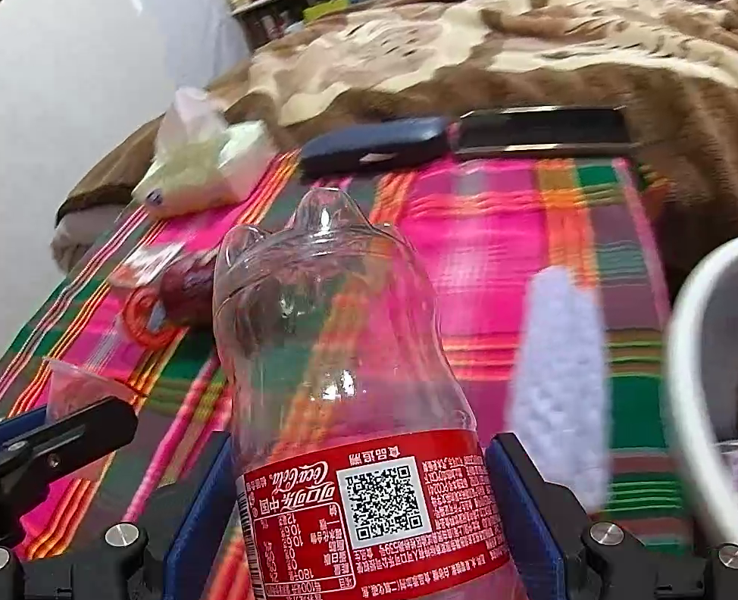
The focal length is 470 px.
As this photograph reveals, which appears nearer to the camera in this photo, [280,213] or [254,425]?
[254,425]

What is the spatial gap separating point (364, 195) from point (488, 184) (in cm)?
10.2

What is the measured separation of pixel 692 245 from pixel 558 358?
17.45 inches

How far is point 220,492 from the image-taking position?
9.2cm

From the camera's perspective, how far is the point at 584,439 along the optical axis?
0.148 metres

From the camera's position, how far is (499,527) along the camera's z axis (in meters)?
0.085

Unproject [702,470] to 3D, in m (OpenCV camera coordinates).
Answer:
(0.126, 0.061, 0.134)

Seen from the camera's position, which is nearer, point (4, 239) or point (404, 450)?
point (404, 450)

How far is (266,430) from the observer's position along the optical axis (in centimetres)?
8.7

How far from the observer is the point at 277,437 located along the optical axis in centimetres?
8.5

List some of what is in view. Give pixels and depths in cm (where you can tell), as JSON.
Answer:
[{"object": "empty clear cola bottle", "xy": [338, 370]}, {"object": "white trash bin", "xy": [695, 392], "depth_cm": 15.8}, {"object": "flat black box", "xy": [543, 129], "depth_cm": 35.9}, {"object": "white tissue", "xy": [559, 376], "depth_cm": 16.7}]

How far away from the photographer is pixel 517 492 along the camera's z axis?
84 mm

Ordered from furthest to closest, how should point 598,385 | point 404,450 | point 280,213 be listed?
point 280,213, point 598,385, point 404,450

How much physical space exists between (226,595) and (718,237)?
0.597m

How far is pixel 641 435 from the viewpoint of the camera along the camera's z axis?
0.539ft

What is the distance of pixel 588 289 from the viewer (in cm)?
23.2

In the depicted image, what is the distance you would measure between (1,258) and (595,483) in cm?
158.7

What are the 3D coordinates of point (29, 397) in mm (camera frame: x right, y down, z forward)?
(-293, 80, 320)
